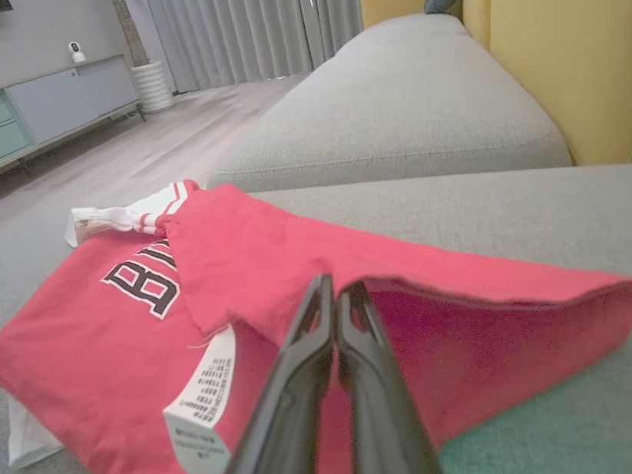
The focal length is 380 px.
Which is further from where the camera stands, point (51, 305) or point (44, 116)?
point (44, 116)

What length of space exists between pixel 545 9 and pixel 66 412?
2.725 feet

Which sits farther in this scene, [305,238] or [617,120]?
[617,120]

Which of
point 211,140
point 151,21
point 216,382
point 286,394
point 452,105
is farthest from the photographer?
point 151,21

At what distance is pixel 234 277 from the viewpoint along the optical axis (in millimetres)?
224

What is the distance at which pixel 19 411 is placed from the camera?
190mm

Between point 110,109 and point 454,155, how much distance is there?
2.890 meters

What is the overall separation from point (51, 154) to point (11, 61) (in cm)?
60.0

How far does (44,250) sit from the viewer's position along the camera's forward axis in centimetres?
38.0

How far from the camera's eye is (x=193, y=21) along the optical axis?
143.91 inches

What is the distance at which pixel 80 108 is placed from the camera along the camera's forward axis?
2.508 meters

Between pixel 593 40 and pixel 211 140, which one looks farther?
pixel 211 140

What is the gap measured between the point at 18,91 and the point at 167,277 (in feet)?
8.394

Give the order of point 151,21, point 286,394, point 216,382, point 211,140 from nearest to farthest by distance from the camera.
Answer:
point 286,394 < point 216,382 < point 211,140 < point 151,21

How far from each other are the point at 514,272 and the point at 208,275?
170 mm

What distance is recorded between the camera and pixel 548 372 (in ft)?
0.466

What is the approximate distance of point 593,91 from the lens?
1.515ft

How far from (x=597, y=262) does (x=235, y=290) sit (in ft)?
0.653

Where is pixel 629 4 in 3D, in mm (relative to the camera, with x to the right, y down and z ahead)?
(326, -243, 376)

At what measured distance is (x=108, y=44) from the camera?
10.376 feet

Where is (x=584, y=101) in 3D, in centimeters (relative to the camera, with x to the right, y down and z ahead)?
(35.2, -17.9, 48.2)

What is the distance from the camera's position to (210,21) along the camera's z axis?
3.627m

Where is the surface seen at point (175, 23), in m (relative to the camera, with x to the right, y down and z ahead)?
(-1.332, -2.028, 3.711)
